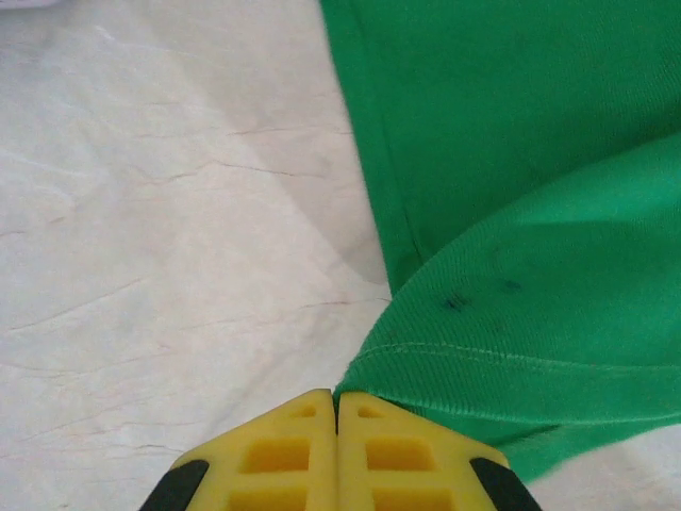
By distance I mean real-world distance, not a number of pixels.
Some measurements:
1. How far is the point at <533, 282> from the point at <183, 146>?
18.4 centimetres
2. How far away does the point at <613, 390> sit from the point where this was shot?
16.3 centimetres
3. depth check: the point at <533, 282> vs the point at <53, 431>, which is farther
The point at <53, 431>
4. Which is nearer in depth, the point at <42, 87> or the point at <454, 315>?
The point at <454, 315>
